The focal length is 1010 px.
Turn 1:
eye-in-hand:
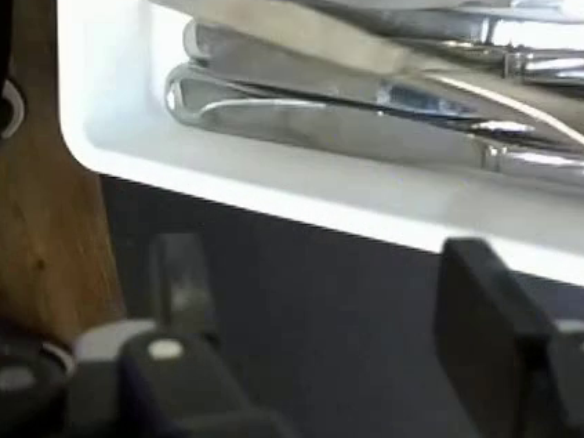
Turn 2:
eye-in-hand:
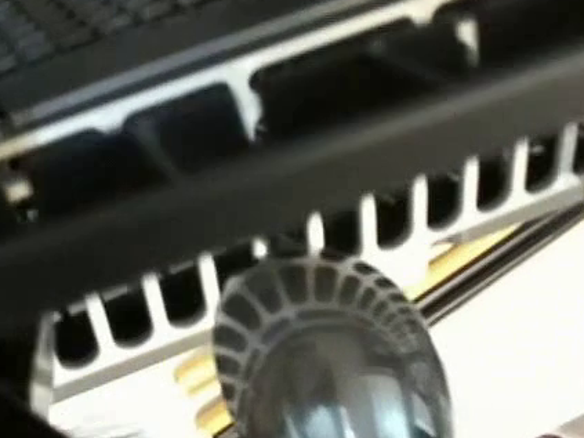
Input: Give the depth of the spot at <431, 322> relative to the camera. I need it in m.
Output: About 0.398 m.
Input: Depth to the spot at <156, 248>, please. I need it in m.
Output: About 0.087 m.
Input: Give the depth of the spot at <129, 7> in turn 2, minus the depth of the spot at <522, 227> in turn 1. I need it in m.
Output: -0.067 m.
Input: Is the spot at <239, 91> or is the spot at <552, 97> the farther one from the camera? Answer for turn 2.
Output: The spot at <239, 91>.
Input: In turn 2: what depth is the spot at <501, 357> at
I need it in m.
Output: About 0.408 m.
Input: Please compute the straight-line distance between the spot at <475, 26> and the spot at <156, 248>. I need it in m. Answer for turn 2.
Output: About 0.042 m.
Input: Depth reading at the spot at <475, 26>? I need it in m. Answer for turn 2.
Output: About 0.106 m.
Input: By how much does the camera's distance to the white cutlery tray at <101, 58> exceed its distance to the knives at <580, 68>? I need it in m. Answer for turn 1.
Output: About 0.060 m.
